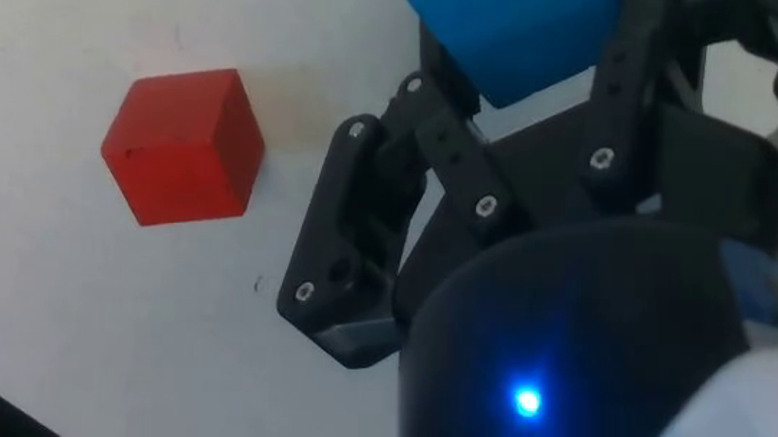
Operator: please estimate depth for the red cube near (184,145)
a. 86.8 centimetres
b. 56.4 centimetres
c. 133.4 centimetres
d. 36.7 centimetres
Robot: d.
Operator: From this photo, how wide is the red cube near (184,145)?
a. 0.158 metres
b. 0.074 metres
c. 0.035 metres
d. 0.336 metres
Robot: b.
